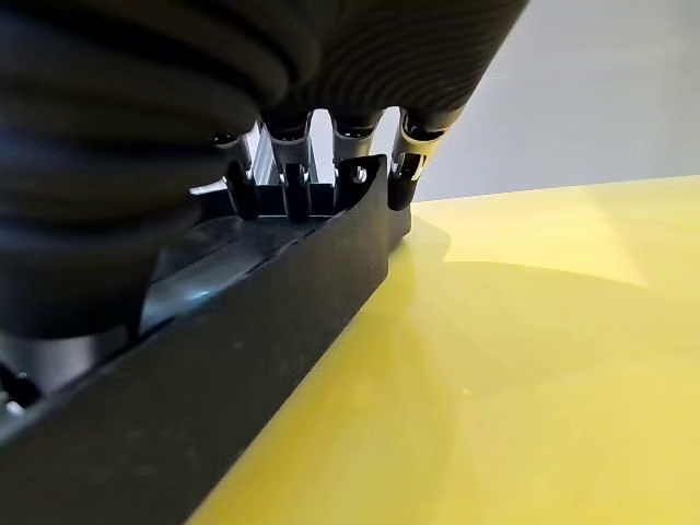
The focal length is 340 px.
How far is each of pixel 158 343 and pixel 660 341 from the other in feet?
0.454

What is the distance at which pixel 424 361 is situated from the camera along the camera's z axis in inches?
4.68

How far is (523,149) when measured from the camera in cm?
59.1

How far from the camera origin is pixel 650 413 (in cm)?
8.5

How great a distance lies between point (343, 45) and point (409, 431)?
9.4 centimetres

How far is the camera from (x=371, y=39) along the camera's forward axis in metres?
0.067

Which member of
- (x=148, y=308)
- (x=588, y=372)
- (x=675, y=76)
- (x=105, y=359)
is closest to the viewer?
(x=105, y=359)

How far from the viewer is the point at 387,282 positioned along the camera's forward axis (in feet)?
0.585

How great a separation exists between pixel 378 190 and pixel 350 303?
4.8cm

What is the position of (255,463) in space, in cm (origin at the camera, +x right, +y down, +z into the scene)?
(-2.2, 5.1, 9.6)

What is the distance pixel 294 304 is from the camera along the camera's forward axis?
9.4 cm

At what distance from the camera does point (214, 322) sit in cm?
7.2

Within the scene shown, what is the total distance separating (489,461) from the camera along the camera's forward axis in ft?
0.273

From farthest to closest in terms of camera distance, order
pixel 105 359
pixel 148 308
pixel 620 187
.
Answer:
pixel 620 187 > pixel 148 308 > pixel 105 359

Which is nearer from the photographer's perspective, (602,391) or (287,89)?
(287,89)

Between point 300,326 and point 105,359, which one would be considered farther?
point 300,326

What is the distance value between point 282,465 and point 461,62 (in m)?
0.107

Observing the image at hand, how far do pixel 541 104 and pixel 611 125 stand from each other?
0.105 m

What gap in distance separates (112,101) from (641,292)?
6.62 inches

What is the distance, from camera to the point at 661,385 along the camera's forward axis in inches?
3.62

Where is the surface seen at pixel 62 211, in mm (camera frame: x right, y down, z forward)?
(-35, -9, 45)

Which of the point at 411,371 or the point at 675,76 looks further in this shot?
the point at 675,76

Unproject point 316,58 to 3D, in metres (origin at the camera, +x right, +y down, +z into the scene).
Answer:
(-0.003, -0.040, 0.063)
